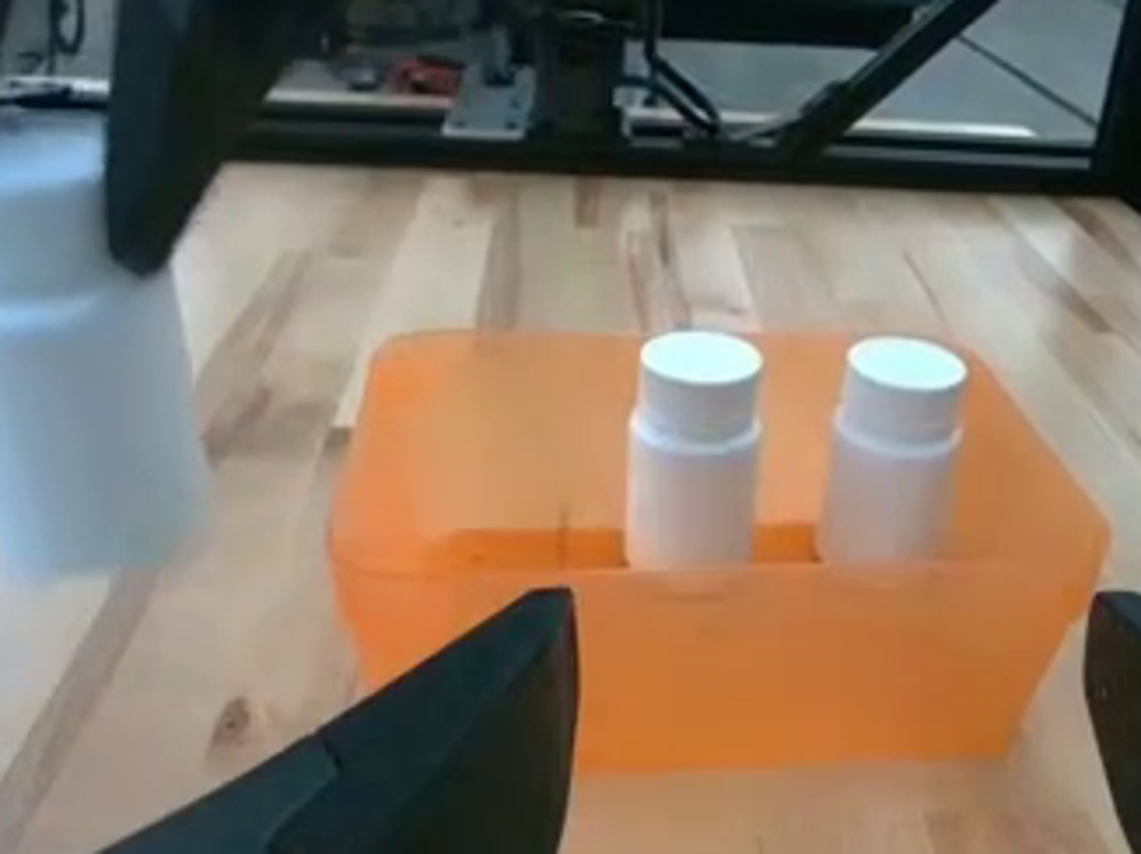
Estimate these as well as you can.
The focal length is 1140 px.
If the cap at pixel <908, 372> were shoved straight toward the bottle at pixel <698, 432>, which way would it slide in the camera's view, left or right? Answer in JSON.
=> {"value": "left"}
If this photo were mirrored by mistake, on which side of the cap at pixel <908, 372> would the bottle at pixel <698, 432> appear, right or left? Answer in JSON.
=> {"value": "right"}
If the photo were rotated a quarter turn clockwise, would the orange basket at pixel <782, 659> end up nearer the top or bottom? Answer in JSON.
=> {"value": "bottom"}
